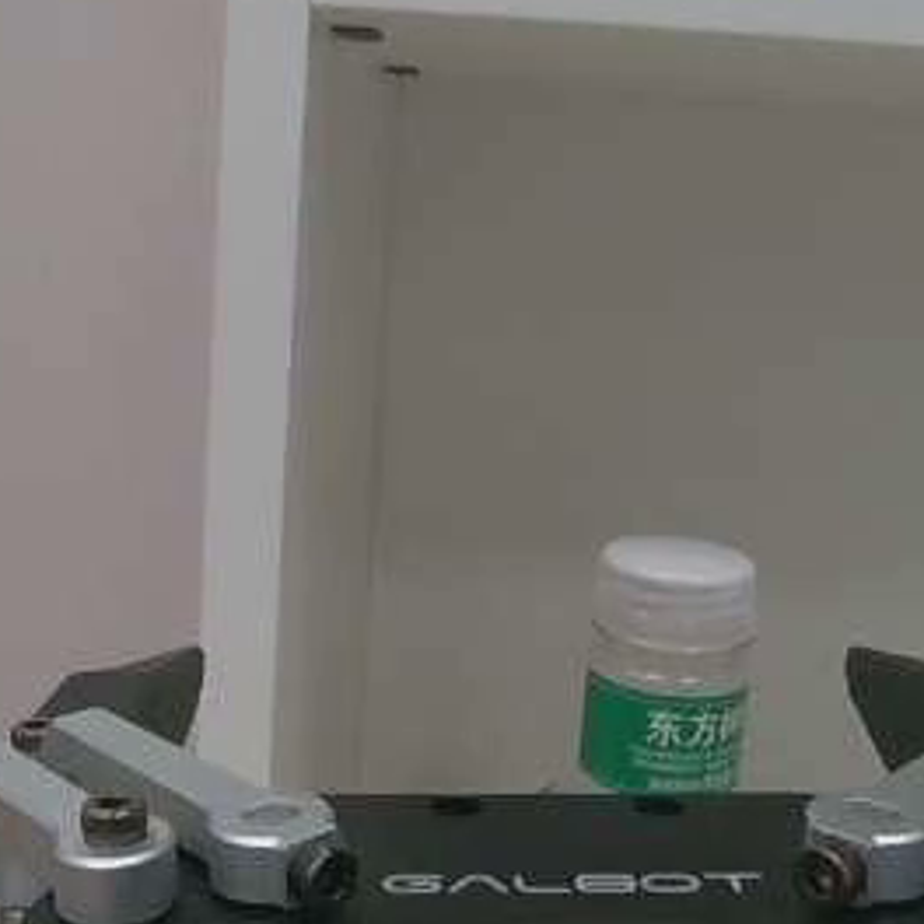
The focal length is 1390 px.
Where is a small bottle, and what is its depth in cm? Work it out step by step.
Position in the image: (673, 610)
Edges: (591, 658), (748, 675)
Apparent size = sqrt((748 - 591)^2 + (675 - 658)^2) = 158 px
Physical size ≈ 3.8 cm
Depth = focal length * physical size / apparent size = 1390 * 3.8 / 158 = 33.4 cm
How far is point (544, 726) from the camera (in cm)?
56.4
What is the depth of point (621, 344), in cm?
54.2
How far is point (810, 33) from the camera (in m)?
0.290
